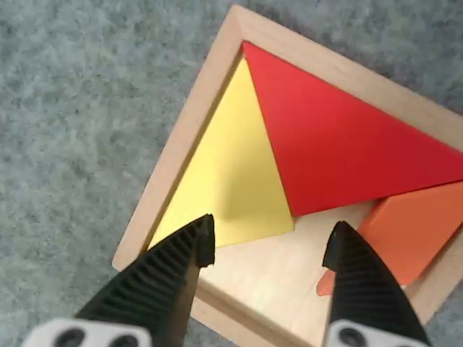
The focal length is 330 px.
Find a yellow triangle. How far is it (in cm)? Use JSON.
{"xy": [230, 181], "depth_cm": 13.5}
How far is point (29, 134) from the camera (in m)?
0.159
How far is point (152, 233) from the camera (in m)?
0.148
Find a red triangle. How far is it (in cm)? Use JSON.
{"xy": [343, 153], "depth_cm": 11.9}
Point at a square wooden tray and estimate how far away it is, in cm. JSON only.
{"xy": [256, 298], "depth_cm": 14.3}
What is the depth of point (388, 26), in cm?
11.7
